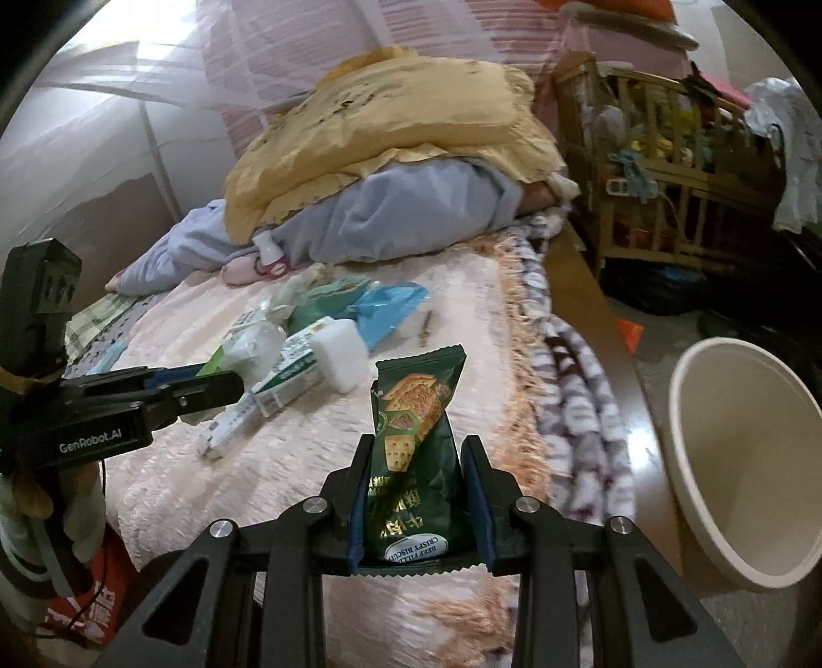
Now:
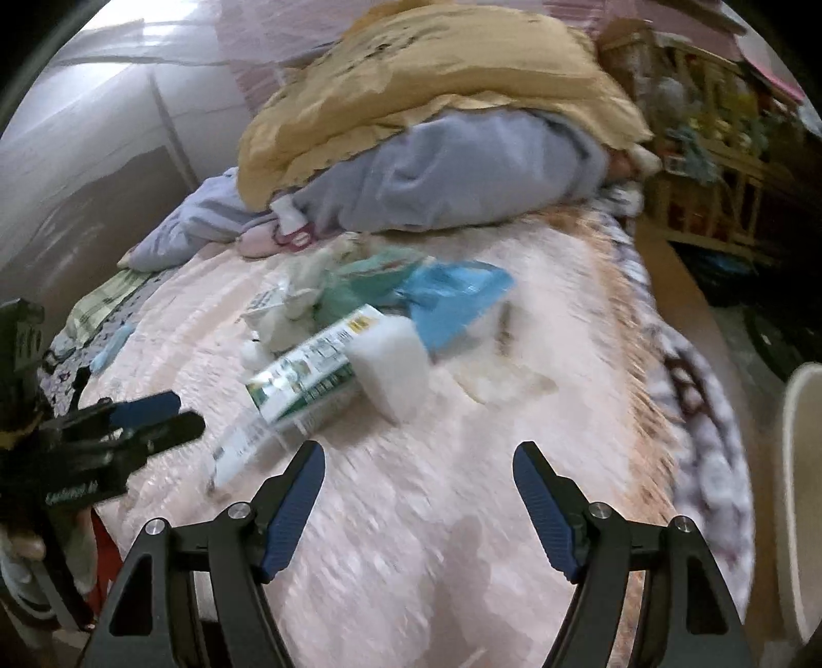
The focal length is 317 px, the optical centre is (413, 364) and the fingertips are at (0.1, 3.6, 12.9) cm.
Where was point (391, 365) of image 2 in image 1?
[340, 352]
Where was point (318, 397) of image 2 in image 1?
[290, 377]
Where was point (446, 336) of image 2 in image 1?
[381, 335]
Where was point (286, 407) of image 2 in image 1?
[267, 383]
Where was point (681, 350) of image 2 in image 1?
[561, 332]
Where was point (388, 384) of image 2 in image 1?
[337, 364]
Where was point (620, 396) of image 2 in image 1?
[505, 367]
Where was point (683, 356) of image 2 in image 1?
[561, 335]
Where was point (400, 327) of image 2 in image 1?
[347, 326]
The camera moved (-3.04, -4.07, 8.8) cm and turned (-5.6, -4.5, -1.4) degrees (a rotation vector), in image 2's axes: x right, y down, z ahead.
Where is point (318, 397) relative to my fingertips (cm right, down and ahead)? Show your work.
In image 1: (290, 377)
Lens distortion: small
Without the rotation = (290, 377) rotated by (5.6, 4.5, 1.4) degrees = (318, 343)
Disparity in y = 343 - 397 = -54 px
Pixels from centre = 343 - 364 = -21 px
Depth = (focal length * move down - pixels from centre * move ahead) / disparity = (317 * (-4.07) - (-21) * 8.8) / (-54) = (-1290.19 - (-184.8)) / (-54) = -1105.39 / (-54) = 20.5 cm
Right of the camera ≈ -6.4 cm
Down from the camera ≈ 2.2 cm
Offset = (right, down, depth) - fingertips = (-6.4, 2.2, 20.5) - (0.1, 3.6, 12.9) = (-6.5, -1.4, 7.6) cm
Would the fingertips close on that exact spot? no
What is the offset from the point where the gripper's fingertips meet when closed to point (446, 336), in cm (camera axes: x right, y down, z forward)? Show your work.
In image 1: (381, 335)
Lens distortion: small
Without the rotation = (381, 335) rotated by (5.6, 4.5, 1.4) degrees = (407, 303)
Disparity in x = 407 - 446 = -39 px
Pixels from centre = 407 - 413 = -6 px
Depth = (focal length * move right - pixels from centre * move ahead) / disparity = (317 * (-3.04) - (-6) * 8.8) / (-39) = (-963.68 - (-52.8)) / (-39) = -910.88 / (-39) = 23.4 cm
Right of the camera = (x - centre x) * depth / focal length = (446 - 413) * 23.4 / 317 = 2.4 cm
Down from the camera = (y - centre y) * depth / focal length = (336 - 364) * 23.4 / 317 = -2.1 cm
Offset = (right, down, depth) - fingertips = (2.4, -2.1, 23.4) - (0.1, 3.6, 12.9) = (2.3, -5.7, 10.5) cm
Would the fingertips close on that exact spot? no
